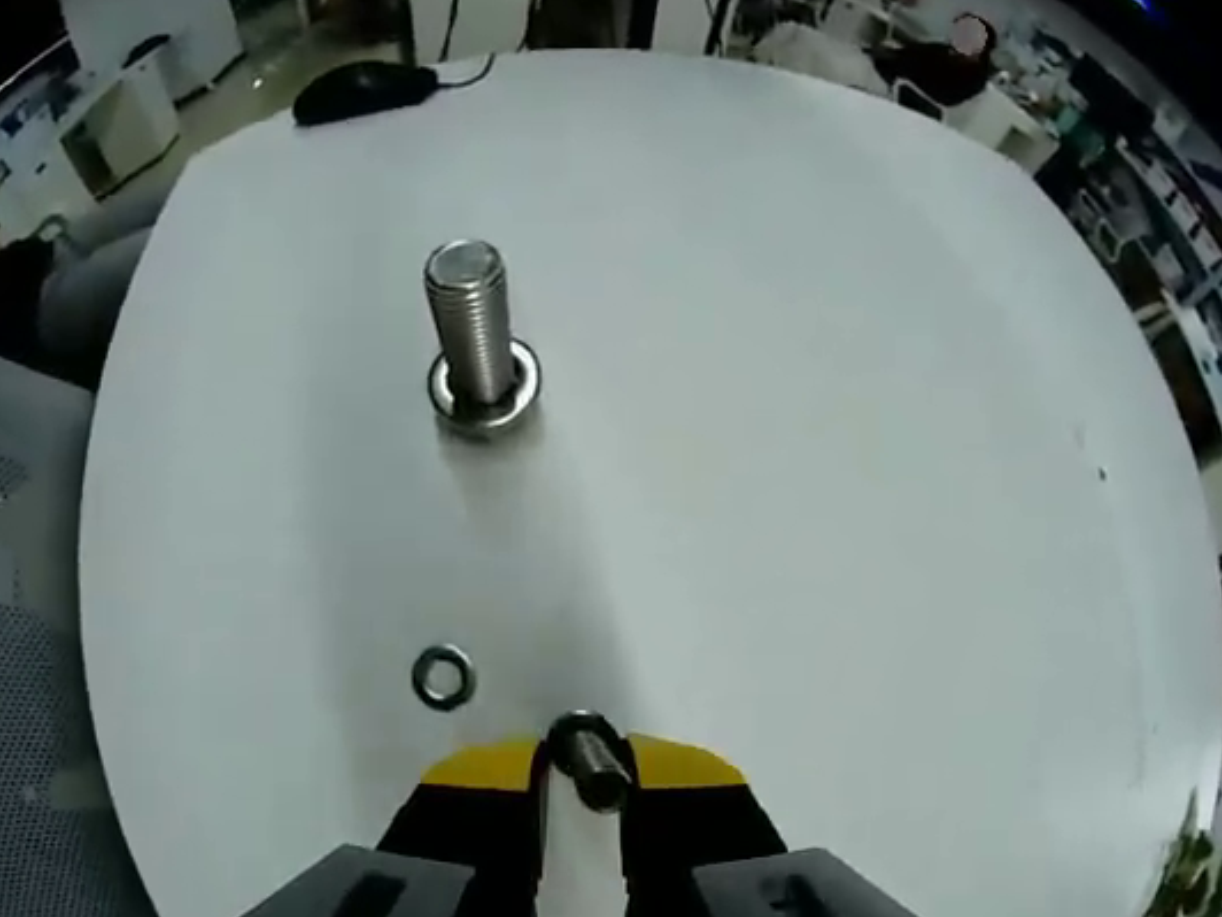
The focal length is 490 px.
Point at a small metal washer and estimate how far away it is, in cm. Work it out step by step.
Pixel: (442, 653)
Edge pixels: (420, 654), (468, 701)
Span in pixels = √((468 − 420)² + (701 − 654)²) = 67 px
Real span ≈ 1.9 cm
Distance from the camera = focal length × real span / span in pixels = 490 × 1.9 / 67 = 13.9 cm
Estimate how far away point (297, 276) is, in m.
0.175
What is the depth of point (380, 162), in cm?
20.3
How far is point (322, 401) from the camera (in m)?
0.157
